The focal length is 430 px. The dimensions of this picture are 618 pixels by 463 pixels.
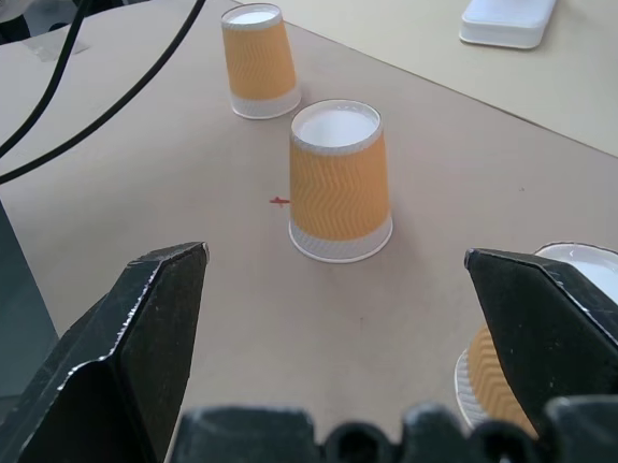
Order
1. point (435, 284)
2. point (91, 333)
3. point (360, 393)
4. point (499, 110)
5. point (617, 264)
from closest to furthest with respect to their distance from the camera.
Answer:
1. point (91, 333)
2. point (617, 264)
3. point (360, 393)
4. point (435, 284)
5. point (499, 110)

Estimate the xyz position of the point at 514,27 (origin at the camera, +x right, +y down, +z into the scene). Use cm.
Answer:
(21.0, -20.9, 43.2)

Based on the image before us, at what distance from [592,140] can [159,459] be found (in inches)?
14.92

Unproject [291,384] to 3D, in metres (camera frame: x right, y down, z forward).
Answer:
(-0.009, 0.078, 0.216)

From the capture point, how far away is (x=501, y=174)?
0.31 meters

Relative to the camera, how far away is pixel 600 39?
444 mm

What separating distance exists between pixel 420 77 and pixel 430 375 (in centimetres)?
31.6

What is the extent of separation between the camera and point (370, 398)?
0.21m

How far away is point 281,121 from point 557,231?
24.3 cm

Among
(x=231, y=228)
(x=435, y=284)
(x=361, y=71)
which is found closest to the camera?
(x=435, y=284)

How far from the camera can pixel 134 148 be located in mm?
378

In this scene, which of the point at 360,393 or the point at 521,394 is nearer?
the point at 521,394

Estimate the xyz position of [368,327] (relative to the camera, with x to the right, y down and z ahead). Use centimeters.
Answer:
(3.3, 5.3, 23.7)

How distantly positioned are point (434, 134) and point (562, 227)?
12.8 cm

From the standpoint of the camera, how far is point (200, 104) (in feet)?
1.40

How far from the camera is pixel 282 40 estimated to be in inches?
14.53

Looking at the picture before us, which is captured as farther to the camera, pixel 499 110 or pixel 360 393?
pixel 499 110

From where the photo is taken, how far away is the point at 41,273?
0.925 feet

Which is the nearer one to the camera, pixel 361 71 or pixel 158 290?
pixel 158 290

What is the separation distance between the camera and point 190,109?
1.383ft

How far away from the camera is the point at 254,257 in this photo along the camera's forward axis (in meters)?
0.28

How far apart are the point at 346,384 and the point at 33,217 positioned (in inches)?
10.65
